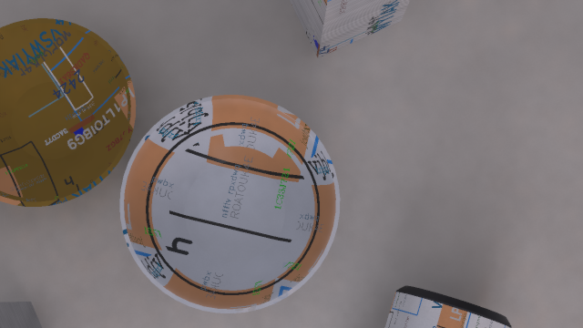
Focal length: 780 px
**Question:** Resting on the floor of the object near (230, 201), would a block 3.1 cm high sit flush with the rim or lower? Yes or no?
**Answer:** yes

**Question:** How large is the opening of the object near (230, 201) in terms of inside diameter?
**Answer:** approximately 11.5 cm

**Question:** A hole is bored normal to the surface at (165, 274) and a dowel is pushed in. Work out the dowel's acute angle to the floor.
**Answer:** approximately 21 degrees

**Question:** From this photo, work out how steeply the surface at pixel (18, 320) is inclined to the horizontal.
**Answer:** approximately 90 degrees

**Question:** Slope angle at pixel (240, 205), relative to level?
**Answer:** approximately 0 degrees

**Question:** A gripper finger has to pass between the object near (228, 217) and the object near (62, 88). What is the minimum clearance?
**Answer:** approximately 1.6 cm

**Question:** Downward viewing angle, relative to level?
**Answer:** approximately 80 degrees

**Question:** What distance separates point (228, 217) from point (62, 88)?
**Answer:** approximately 13.2 cm

